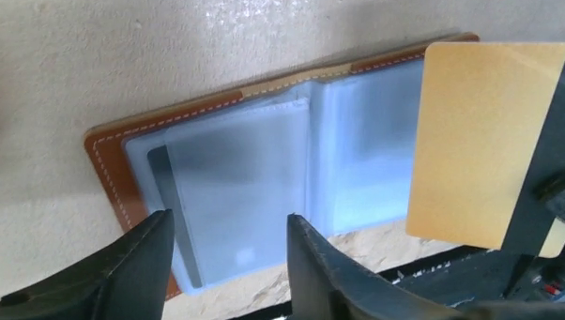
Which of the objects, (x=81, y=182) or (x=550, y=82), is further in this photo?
(x=81, y=182)

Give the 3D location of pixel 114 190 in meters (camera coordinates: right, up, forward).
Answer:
(-0.063, -0.012, 0.146)

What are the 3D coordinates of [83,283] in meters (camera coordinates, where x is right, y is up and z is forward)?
(-0.040, -0.025, 0.078)

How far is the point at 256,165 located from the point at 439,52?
78 mm

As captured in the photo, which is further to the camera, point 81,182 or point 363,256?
point 363,256

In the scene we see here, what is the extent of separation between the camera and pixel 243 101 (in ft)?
0.481

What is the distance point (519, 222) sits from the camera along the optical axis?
0.475 ft

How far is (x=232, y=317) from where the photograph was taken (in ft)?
0.805

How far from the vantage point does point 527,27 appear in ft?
0.627

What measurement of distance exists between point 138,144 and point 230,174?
39 mm

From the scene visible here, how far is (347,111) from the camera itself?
166mm

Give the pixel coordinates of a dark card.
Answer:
(171, 203)

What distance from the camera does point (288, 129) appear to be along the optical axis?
159 mm

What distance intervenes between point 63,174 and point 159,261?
0.171 ft

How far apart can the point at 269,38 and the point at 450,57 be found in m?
0.058

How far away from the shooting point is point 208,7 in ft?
0.409

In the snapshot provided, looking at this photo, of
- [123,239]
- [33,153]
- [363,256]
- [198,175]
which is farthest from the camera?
[363,256]

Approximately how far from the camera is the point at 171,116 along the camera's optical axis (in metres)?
0.139
